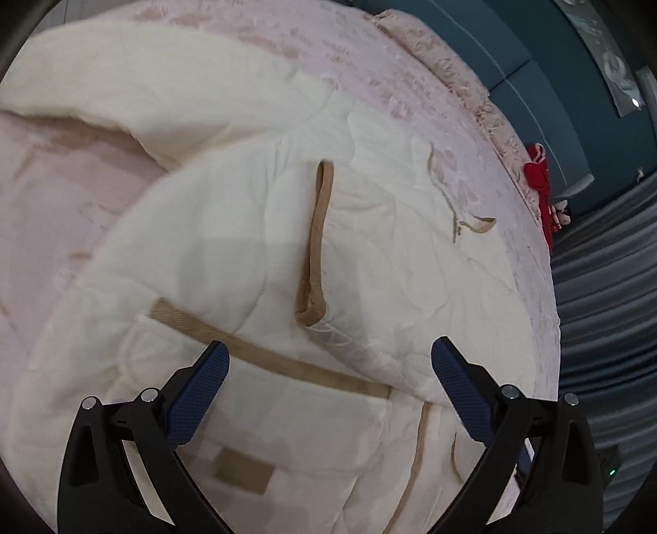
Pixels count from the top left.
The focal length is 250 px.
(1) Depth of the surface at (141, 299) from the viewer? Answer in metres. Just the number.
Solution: 0.090
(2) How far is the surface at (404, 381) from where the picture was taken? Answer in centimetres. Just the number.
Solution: 15.3
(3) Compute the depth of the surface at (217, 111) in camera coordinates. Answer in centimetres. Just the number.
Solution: 12.8
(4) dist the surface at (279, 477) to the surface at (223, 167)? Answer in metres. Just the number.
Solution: 0.170
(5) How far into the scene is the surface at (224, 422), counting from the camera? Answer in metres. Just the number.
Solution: 0.092
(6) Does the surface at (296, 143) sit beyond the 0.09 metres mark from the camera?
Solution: yes
